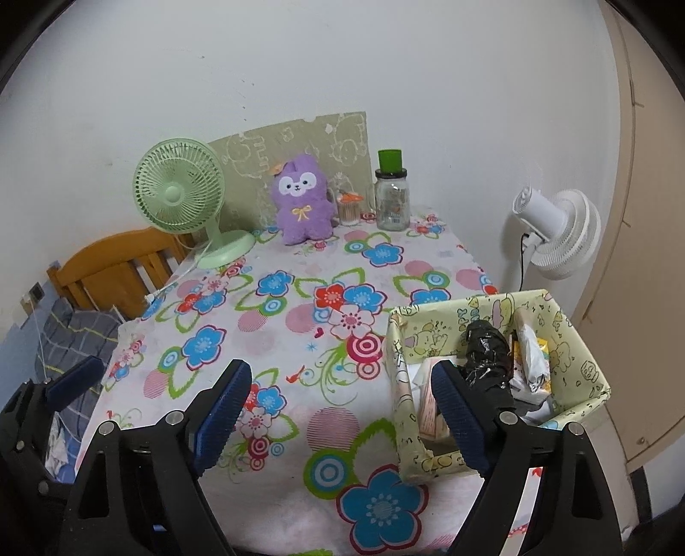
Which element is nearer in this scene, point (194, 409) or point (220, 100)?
point (194, 409)

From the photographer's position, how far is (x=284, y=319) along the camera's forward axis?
16.24 inches

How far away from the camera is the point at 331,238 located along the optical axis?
0.61m

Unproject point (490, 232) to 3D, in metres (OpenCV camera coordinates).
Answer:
(0.501, -0.204, 0.763)

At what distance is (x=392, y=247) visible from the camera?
1.789 ft

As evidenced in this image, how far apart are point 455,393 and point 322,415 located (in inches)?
8.91

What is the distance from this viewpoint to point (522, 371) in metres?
0.20

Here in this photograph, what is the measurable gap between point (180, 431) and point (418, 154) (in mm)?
743

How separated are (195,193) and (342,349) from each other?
415mm

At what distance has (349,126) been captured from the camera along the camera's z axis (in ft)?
1.89

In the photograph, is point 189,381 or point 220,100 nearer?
point 189,381

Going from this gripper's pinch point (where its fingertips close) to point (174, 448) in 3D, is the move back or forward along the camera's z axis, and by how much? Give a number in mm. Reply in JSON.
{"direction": "back", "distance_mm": 74}

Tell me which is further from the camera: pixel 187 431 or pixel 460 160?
pixel 460 160

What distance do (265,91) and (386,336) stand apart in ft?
2.12

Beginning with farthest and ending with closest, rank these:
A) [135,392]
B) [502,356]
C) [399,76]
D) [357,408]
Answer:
[399,76] > [135,392] > [357,408] > [502,356]

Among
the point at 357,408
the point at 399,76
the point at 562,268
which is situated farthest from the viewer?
the point at 562,268

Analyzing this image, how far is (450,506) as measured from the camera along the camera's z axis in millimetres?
172

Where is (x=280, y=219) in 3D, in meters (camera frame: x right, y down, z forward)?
(-0.143, -0.176, 0.600)

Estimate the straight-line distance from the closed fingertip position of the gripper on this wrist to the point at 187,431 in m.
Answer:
0.08

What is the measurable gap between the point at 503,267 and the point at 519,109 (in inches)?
22.69

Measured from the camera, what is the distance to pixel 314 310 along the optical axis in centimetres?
42.2

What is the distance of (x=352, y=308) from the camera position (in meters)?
0.41

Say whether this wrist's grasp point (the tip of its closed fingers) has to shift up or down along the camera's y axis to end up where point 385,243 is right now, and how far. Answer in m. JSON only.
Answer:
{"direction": "up", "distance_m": 0.143}

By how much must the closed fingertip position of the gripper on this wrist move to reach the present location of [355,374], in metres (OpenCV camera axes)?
(0.017, 0.064, 0.189)

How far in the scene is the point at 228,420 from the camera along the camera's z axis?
0.08 meters

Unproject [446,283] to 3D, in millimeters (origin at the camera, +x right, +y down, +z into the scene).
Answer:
(182, -16, 429)

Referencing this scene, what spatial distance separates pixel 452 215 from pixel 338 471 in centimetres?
74.1
